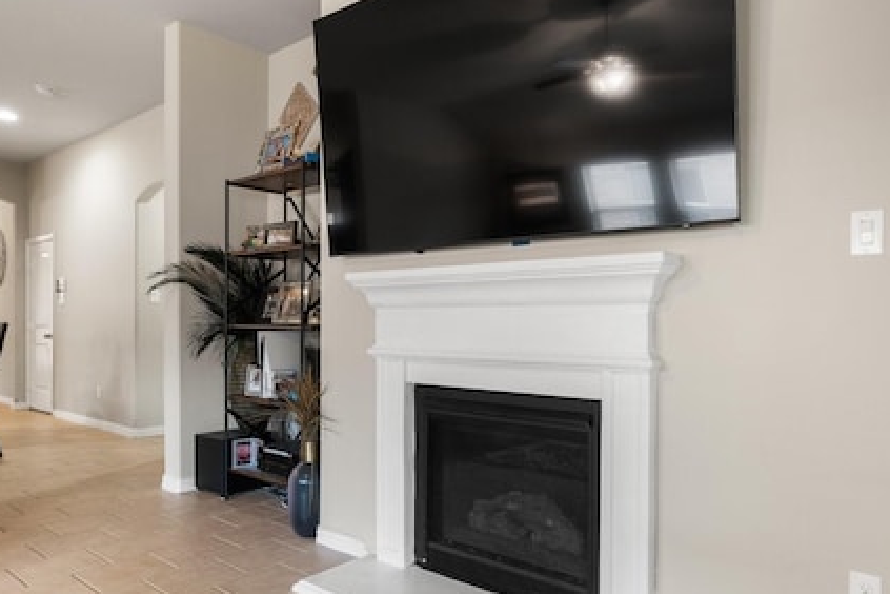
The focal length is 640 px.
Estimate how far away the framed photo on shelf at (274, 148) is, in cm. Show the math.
Opposite edges: (276, 127), (276, 167)
Real span ≈ 23.3 cm
Span in the image = 167 - 127 = 40 px
Depth = focal length × real span / span in the image = 640 × 23.3 / 40 = 372.8 cm
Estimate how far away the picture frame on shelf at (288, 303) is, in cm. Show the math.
Opposite edges: (286, 282), (286, 324)
Real span ≈ 23.0 cm
Span in the image = 324 - 282 = 42 px
Depth = focal length × real span / span in the image = 640 × 23.0 / 42 = 350.5 cm
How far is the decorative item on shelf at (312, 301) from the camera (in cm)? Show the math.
Opposite edges: (311, 278), (311, 326)
Real span ≈ 25.5 cm
Span in the image = 326 - 278 = 48 px
Depth = focal length × real span / span in the image = 640 × 25.5 / 48 = 340.0 cm
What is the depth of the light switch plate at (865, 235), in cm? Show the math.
Opposite edges: (867, 210), (867, 255)
Real span ≈ 11.4 cm
Span in the image = 255 - 210 = 45 px
Depth = focal length × real span / span in the image = 640 × 11.4 / 45 = 162.1 cm
